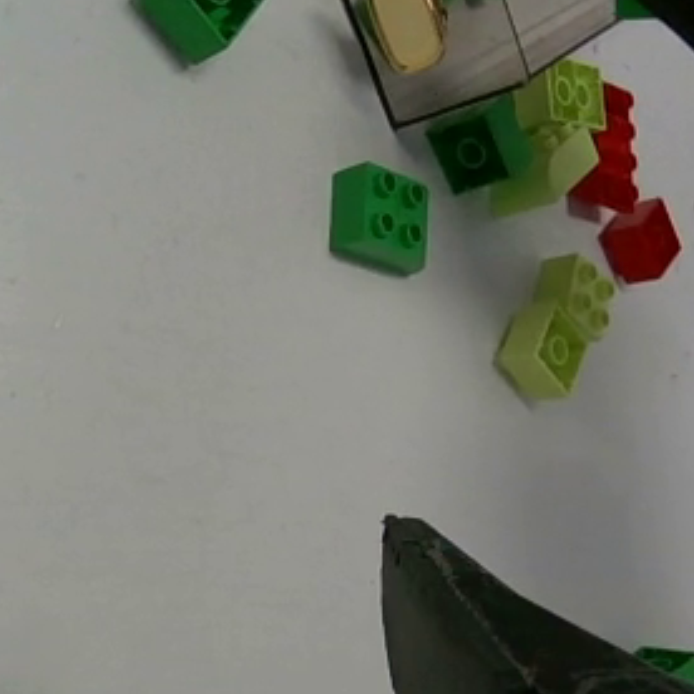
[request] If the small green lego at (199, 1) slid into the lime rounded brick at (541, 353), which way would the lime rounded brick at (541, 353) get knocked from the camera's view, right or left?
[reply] right
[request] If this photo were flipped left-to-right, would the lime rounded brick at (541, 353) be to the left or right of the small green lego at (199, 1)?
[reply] left
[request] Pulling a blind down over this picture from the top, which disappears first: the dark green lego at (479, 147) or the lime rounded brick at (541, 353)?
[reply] the dark green lego
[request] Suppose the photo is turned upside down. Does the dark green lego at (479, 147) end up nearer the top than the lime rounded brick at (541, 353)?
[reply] no
